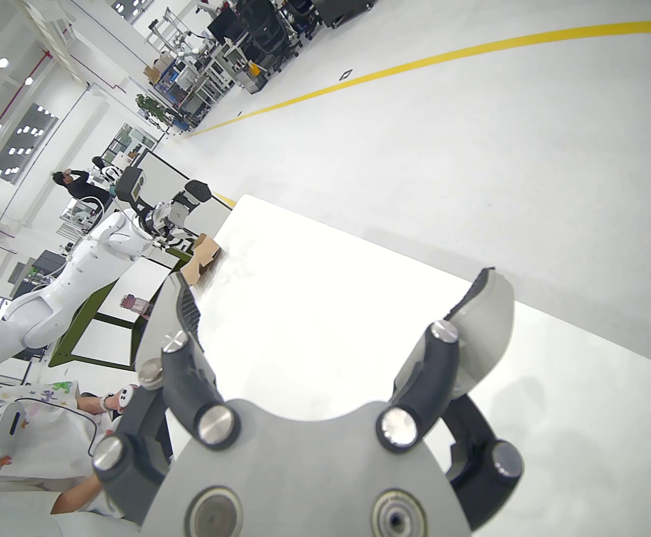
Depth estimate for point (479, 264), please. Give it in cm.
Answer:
Roughly 85.4 cm.
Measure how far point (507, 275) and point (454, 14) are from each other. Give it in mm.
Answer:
Roughly 2180 mm.
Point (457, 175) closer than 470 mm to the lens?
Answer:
Nope.
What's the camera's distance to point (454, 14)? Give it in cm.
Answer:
Roughly 171.6 cm.
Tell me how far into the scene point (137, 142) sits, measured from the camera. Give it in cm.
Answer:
Roughly 547.7 cm.
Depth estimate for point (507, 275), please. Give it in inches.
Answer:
Roughly 30.8 in.
